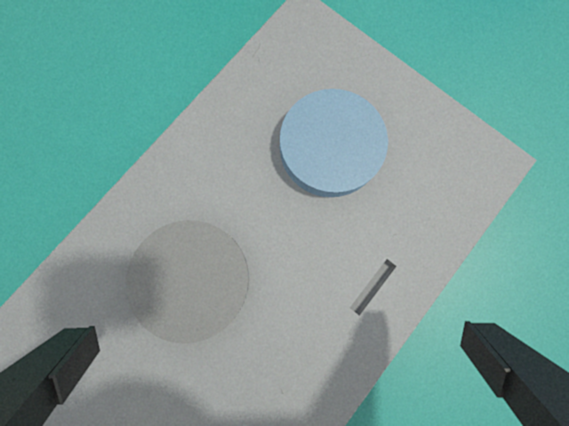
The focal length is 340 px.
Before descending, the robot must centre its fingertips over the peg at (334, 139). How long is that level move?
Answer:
7.3 cm
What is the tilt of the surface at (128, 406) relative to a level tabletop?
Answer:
0 deg
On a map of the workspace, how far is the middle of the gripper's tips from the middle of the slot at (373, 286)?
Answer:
4.0 cm
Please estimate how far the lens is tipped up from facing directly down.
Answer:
9 deg
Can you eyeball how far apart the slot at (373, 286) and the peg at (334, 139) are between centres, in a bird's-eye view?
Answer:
6.1 cm
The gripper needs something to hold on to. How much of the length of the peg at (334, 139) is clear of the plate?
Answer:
1.1 cm
